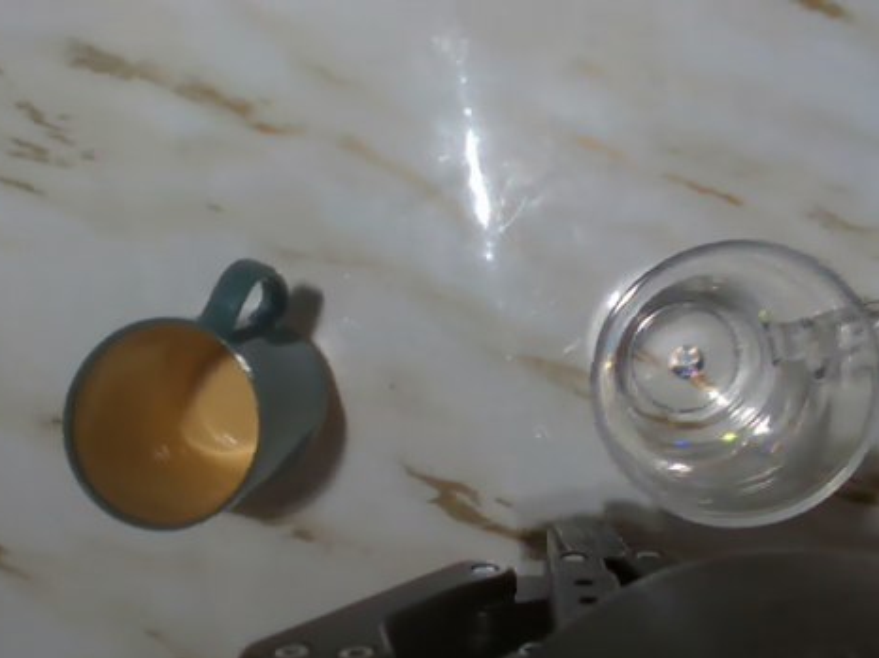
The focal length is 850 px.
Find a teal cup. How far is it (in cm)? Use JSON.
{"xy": [197, 396], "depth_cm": 43.6}
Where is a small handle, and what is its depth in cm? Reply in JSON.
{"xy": [248, 274], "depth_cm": 34.9}
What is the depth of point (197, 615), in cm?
44.9
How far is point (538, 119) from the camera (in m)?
0.409
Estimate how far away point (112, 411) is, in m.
0.366
